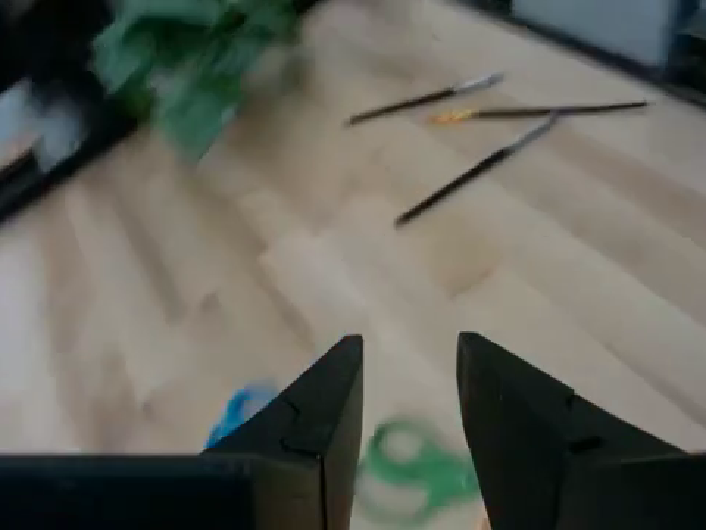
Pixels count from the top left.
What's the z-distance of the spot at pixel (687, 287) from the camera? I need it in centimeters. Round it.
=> Maybe 27 centimeters.
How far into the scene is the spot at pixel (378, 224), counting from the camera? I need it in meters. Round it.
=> 0.37 meters, roughly.
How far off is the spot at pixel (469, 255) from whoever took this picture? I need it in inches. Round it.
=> The camera is 13 inches from the spot at pixel (469, 255).
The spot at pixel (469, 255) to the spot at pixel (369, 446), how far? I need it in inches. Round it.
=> I get 6 inches.
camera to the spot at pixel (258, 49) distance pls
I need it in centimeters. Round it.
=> Around 45 centimeters.
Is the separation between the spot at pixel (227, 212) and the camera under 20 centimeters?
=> No
